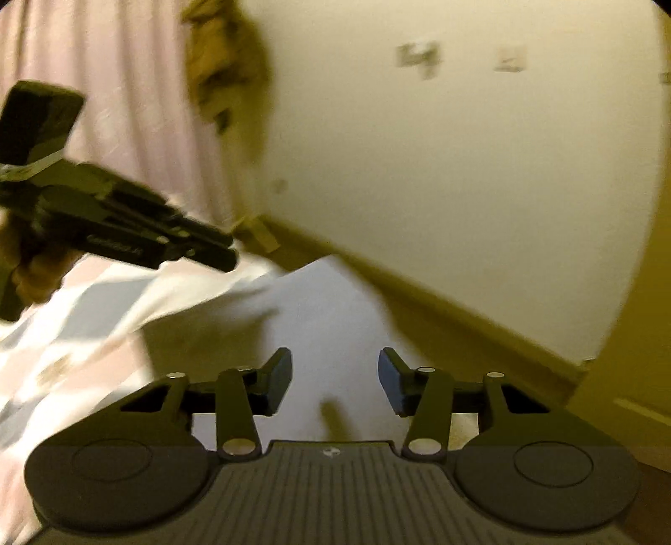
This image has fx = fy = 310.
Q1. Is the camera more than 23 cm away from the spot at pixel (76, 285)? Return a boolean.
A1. true

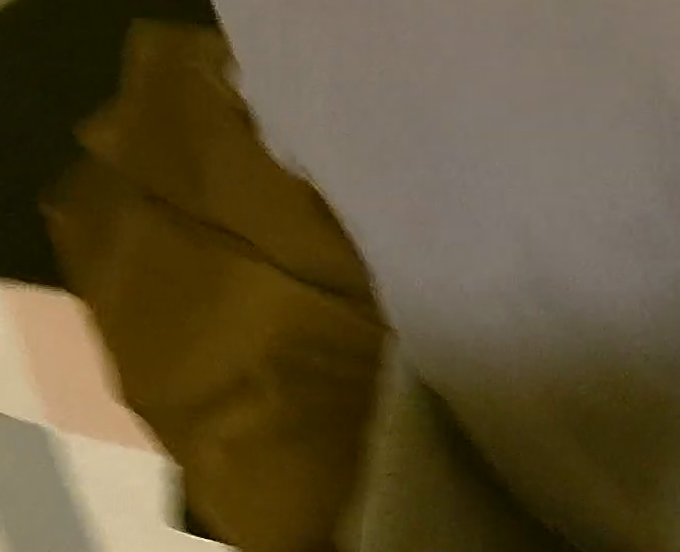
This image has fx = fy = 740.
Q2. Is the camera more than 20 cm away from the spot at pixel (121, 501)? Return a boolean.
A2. true

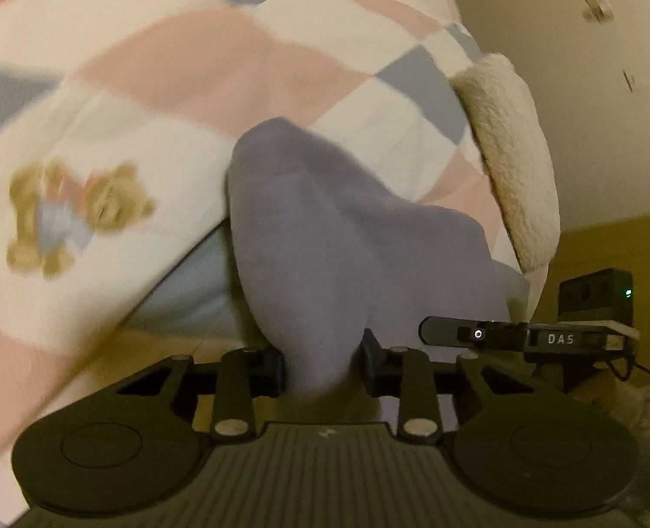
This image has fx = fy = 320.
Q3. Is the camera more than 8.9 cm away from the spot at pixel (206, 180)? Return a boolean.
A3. true

